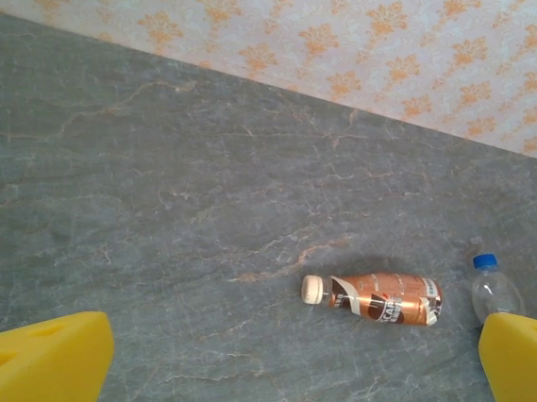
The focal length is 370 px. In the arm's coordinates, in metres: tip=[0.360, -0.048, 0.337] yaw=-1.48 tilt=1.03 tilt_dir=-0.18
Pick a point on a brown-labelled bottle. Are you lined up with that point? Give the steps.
Brown-labelled bottle: pixel (385, 297)
Where the gripper would land if it went straight down: (164, 383)
Offset right in the picture ≈ 0.223 m
Offset up in the picture ≈ 0.090 m
Picture right, in the arm's axes = (cos(yaw), sin(yaw)) = (cos(-1.48), sin(-1.48)) = (0.091, -0.996)
Picture up, in the arm's axes = (-sin(yaw), cos(yaw)) = (0.996, 0.091)
Move = offset right × picture right + offset up × picture up = 0.223 × (0.091, -0.996) + 0.090 × (0.996, 0.091) = (0.110, -0.214) m
New position = tip + move = (0.360, -0.048) + (0.110, -0.214) = (0.470, -0.262) m
Length of the move = √(0.110² + (-0.214)²) = 0.241 m
Lined up (within 0.02 m)? 0.241 ≥ 0.02, so no
